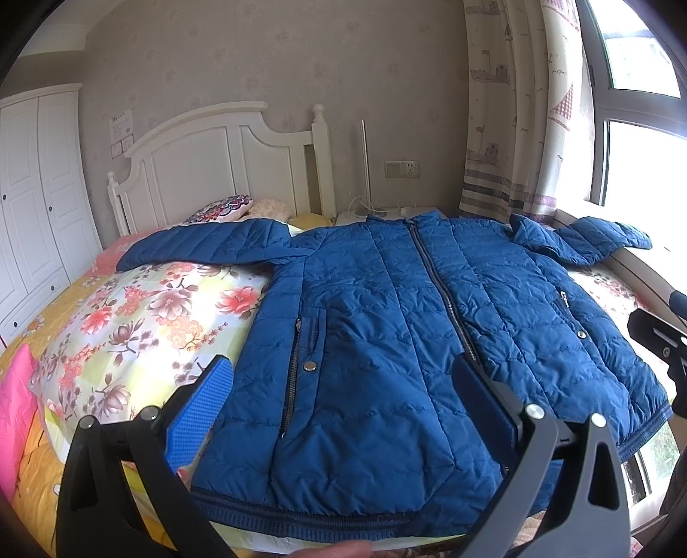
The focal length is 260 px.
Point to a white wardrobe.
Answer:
(34, 189)

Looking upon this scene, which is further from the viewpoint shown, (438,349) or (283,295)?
(283,295)

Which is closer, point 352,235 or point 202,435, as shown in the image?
point 202,435

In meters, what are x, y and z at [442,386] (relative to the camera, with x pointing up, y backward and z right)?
(-0.093, -0.215, 0.089)

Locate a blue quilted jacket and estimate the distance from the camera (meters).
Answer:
(387, 326), 0.291 meters

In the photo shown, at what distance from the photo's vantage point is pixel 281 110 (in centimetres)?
107.7

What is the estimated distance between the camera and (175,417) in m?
0.062

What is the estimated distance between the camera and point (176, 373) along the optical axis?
0.889 ft

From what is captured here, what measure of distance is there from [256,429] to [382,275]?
0.284 m

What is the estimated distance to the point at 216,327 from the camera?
13.86 inches

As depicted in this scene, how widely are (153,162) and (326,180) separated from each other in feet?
3.498

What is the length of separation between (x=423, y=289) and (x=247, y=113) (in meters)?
1.241

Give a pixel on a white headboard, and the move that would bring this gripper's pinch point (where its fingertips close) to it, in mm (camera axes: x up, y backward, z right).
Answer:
(215, 163), offset (662, -1051, -670)

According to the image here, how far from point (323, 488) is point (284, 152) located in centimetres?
130.5

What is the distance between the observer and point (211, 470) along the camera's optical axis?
158mm

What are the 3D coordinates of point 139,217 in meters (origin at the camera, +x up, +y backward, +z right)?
(0.430, -1.338, -1.340)

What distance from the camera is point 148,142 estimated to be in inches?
42.82

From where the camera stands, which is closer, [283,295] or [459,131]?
[283,295]

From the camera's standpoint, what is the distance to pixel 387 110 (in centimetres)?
106.4

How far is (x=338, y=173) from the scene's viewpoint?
123.1 cm
